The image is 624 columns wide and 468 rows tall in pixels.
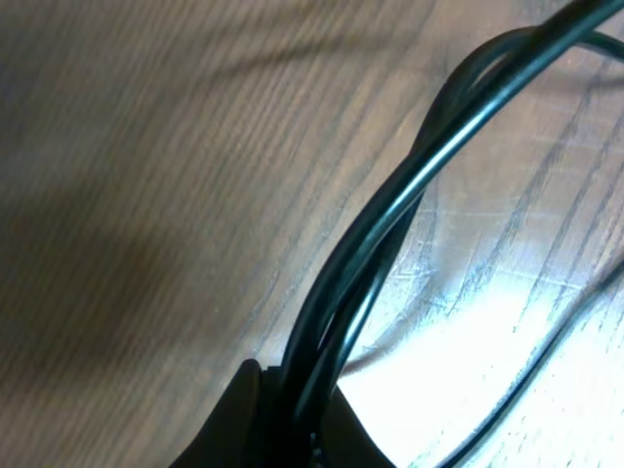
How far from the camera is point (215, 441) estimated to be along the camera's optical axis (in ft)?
0.194

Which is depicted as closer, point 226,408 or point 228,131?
point 226,408

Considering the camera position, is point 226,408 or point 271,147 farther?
point 271,147

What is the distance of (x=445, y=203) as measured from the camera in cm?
18.3

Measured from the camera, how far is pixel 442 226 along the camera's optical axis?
18.3 cm

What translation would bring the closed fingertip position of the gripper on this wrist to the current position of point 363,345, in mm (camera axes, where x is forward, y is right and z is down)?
(82, 28, 12)

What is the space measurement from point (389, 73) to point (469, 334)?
11.6 centimetres

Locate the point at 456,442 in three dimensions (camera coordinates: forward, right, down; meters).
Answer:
(0.181, 0.061, 0.088)

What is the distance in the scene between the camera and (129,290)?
166 millimetres

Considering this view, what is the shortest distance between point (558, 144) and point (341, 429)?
6.94 inches

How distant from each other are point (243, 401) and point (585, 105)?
19.7 cm

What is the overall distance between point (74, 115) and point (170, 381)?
0.115 m

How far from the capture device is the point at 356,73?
0.590 ft

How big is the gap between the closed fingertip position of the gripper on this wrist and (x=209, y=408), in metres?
0.089

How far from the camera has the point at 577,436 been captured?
0.187 m

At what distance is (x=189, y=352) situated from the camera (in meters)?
0.168

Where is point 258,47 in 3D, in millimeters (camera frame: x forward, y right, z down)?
(175, -23, -78)

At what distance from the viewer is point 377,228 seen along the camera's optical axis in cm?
7.9

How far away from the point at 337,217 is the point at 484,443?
0.114 meters

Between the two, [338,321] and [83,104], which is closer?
[338,321]

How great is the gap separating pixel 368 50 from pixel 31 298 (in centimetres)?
17.2

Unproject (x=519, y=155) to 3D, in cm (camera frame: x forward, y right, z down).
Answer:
(18.8, 8.9, -3.4)

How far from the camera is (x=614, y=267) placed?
0.191 meters

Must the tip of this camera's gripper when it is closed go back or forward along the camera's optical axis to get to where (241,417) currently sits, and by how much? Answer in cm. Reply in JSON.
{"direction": "back", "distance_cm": 2.9}

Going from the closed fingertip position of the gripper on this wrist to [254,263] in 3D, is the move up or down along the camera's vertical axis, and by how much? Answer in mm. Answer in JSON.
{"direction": "up", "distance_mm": 22}
